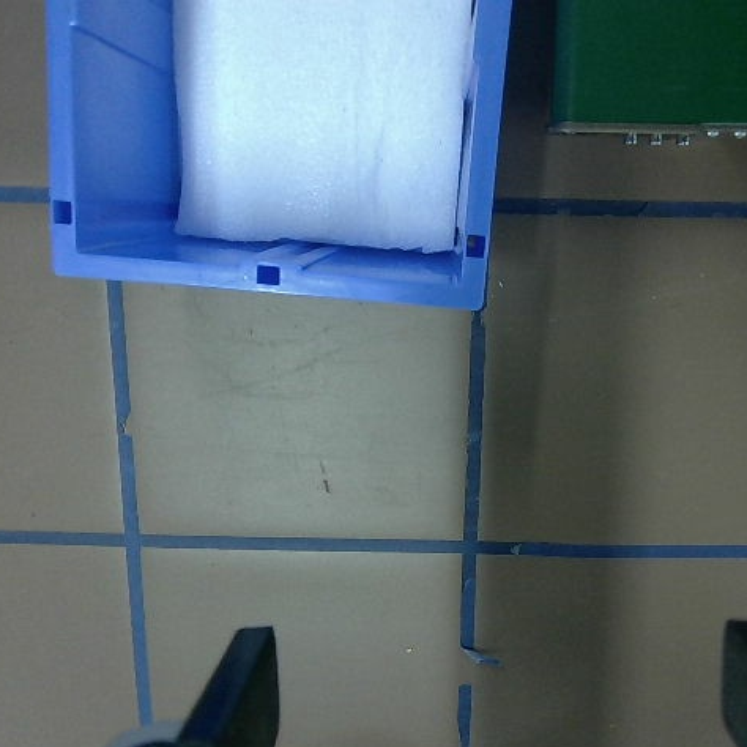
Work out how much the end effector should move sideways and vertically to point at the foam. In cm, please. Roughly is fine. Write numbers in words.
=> eight centimetres left, then eighteen centimetres up
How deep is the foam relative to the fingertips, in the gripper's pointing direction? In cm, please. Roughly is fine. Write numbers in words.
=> twenty-eight centimetres
